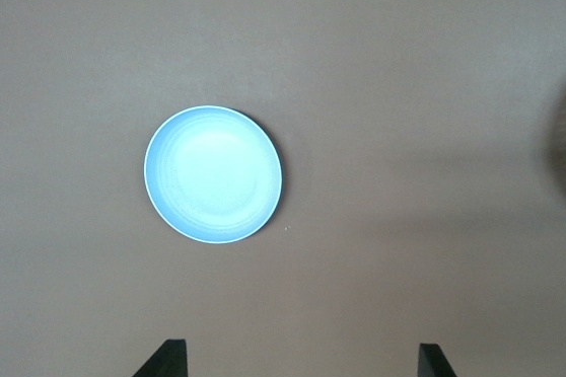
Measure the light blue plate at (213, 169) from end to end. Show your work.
Real size ≈ 20.1 cm
Opposite edges: (144, 174), (281, 174)
Size in pixels = 281 − 144 = 137 px
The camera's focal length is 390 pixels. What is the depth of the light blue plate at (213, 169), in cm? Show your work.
Distance from the camera = focal length × real size / size in pixels = 390 × 20.1 / 137 = 57.2 cm
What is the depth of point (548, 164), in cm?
57.1
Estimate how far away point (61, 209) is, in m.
0.607
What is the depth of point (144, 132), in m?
0.576
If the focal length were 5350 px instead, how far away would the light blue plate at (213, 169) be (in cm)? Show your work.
Distance from the camera = focal length × real size / size in pixels = 5350 × 20.1 / 137 = 784.9 cm
